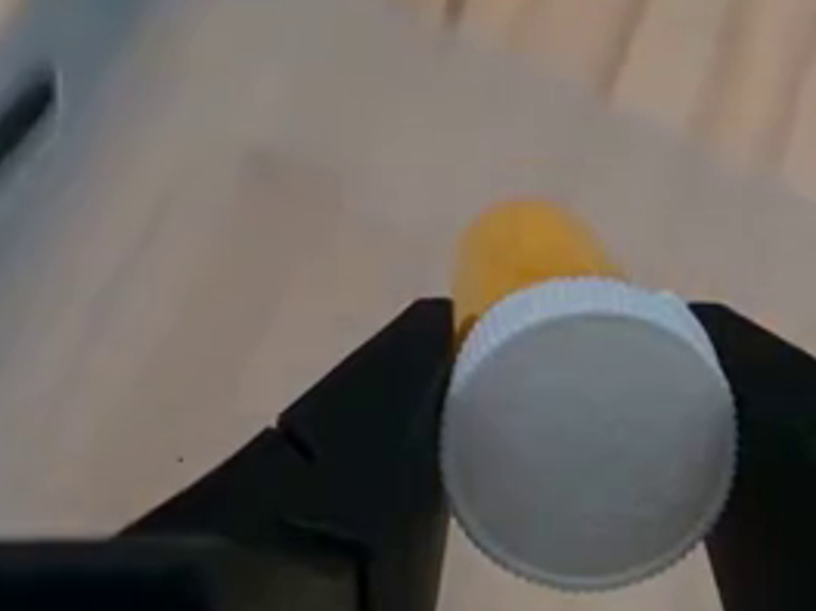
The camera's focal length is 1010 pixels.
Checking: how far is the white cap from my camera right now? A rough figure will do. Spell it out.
Eight centimetres.

